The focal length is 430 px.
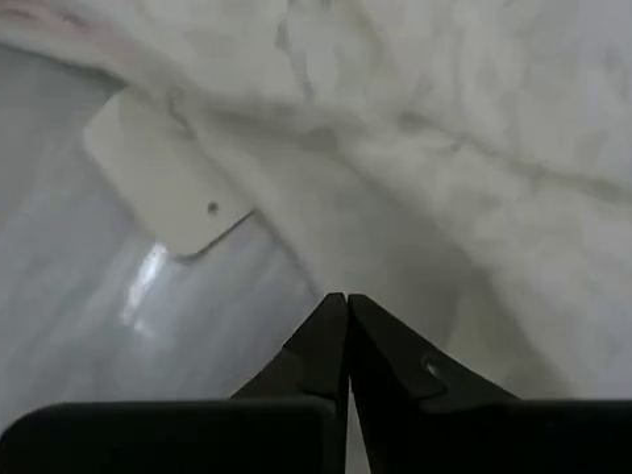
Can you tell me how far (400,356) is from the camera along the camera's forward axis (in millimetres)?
72

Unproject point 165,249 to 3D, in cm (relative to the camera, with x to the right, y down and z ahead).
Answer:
(-4.6, 0.4, 12.9)

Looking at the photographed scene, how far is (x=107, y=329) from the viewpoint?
4.78 inches

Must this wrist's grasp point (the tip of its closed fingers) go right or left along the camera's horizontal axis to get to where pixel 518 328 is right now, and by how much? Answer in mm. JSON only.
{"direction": "right", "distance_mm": 57}

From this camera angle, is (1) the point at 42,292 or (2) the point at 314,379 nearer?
(2) the point at 314,379

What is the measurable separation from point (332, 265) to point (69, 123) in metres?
0.096

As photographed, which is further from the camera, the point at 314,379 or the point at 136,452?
the point at 314,379

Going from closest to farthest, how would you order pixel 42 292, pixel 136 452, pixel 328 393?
pixel 136 452 < pixel 328 393 < pixel 42 292

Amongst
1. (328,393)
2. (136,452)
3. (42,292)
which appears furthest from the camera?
(42,292)

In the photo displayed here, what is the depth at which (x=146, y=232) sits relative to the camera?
0.130 m

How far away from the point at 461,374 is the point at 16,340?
0.389 ft

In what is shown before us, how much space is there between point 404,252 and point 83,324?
0.100 metres

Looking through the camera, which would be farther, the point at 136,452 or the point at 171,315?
the point at 171,315

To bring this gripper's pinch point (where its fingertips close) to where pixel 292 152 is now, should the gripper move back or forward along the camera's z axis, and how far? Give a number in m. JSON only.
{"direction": "forward", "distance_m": 0.034}

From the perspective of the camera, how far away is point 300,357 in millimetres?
71

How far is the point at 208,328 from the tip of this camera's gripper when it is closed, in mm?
44

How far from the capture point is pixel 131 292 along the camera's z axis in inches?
4.91

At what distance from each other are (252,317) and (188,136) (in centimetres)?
6.2

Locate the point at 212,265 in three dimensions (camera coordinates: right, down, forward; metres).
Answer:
(-0.032, 0.009, 0.131)

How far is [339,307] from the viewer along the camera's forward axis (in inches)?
3.82

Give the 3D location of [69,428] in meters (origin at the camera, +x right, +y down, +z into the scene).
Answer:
(-0.021, 0.016, 0.035)

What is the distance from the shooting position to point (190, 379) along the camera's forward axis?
124 millimetres

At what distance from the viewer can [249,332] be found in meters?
0.130

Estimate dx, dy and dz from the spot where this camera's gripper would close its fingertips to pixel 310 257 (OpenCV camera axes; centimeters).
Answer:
(-1.0, -1.4, 2.5)

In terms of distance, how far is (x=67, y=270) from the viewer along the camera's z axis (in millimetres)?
123

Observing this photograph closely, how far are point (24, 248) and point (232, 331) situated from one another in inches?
2.60

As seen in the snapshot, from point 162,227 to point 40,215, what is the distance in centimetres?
3.7
